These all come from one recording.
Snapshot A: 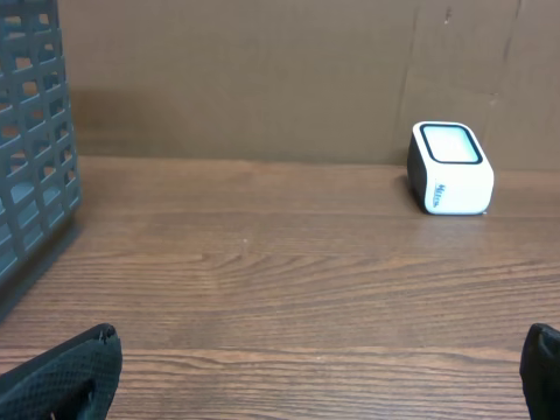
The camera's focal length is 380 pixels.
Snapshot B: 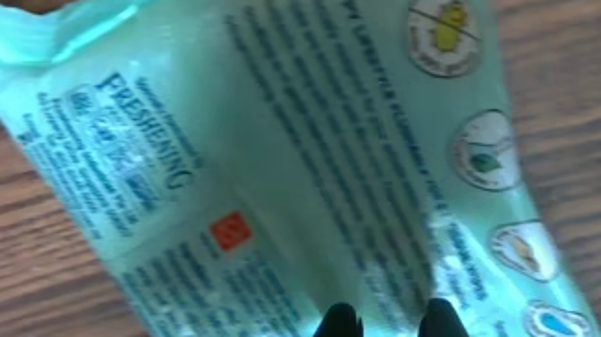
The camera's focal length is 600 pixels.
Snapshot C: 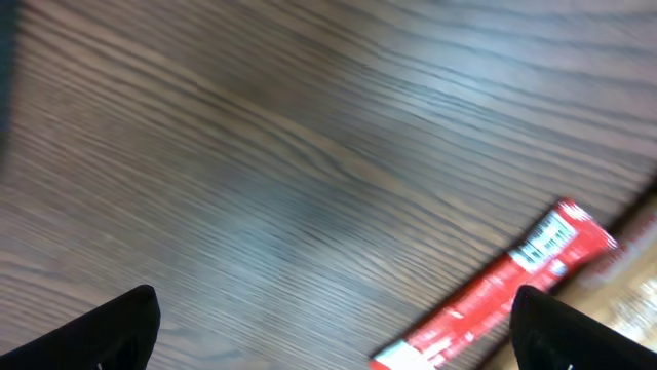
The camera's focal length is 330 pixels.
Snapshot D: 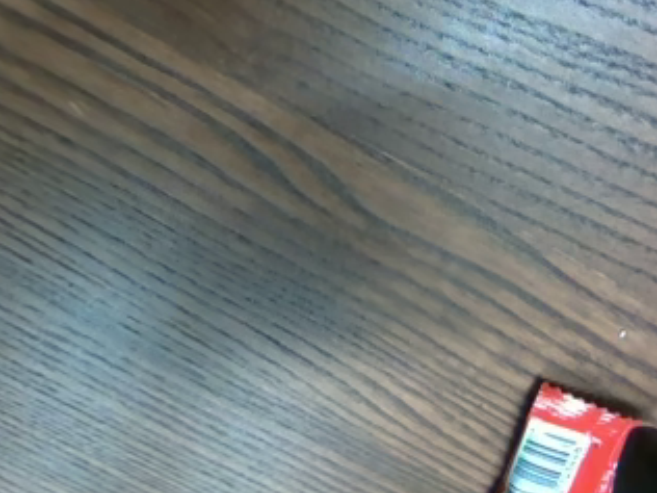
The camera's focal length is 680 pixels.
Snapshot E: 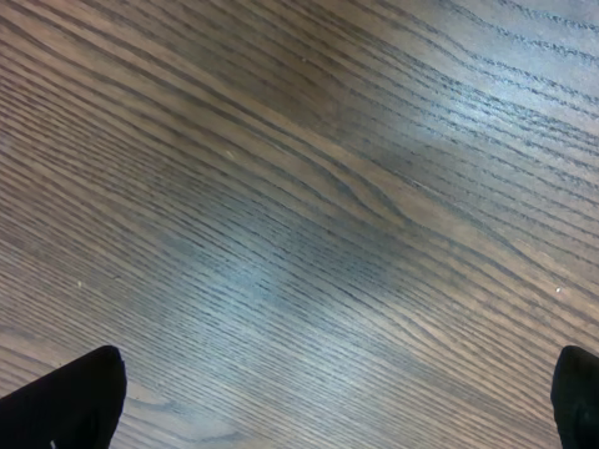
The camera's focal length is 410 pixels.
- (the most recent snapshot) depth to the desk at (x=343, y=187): 6.4 inches.
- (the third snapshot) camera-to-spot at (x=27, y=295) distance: 9.0 inches.
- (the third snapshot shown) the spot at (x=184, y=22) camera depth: 6.4 inches.
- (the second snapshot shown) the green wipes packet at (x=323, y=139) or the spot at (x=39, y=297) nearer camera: The green wipes packet at (x=323, y=139).
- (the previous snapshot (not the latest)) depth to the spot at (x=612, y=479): 3.6 inches.
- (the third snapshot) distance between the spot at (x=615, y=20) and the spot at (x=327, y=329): 8.8 inches.
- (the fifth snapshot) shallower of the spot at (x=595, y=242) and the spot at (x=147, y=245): The spot at (x=595, y=242).
